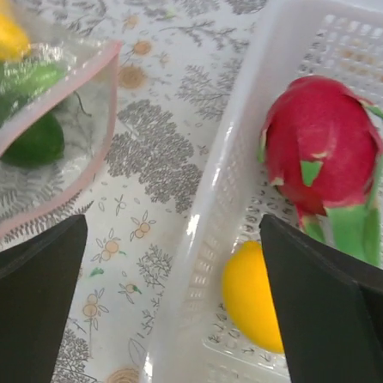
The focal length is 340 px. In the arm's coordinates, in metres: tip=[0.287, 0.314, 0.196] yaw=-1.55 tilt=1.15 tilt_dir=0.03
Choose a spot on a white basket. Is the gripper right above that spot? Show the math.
White basket: at (219, 177)
Going straight down, the gripper lands at: (176, 242)
Gap right in the picture ≈ 0.031 m
Gap up in the picture ≈ 0.045 m
Picture right, in the arm's axes = (cos(yaw), sin(yaw)) = (cos(-1.55), sin(-1.55)) = (0.021, -1.000)
Picture up, in the arm's axes = (-sin(yaw), cos(yaw)) = (1.000, 0.021)
Move = gap right × picture right + gap up × picture up = 0.031 × (0.021, -1.000) + 0.045 × (1.000, 0.021) = (0.046, -0.030) m
New position = tip + move = (0.287, 0.314) + (0.046, -0.030) = (0.333, 0.284) m
Length of the move = √(0.046² + (-0.030)²) = 0.055 m
Lined up (within 0.02 m)? 0.055 ≥ 0.02, so no
